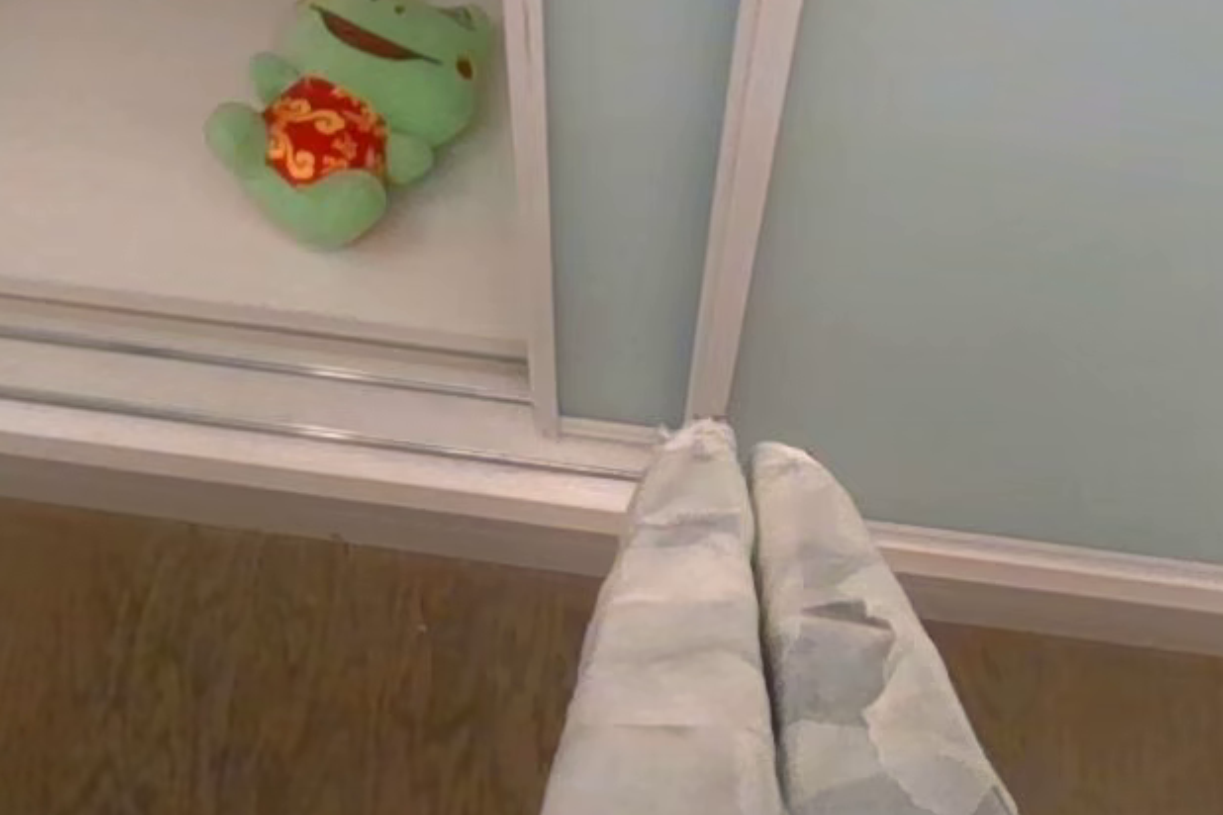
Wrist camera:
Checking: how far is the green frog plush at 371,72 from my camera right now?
73.1cm.

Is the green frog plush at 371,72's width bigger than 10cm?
Yes.

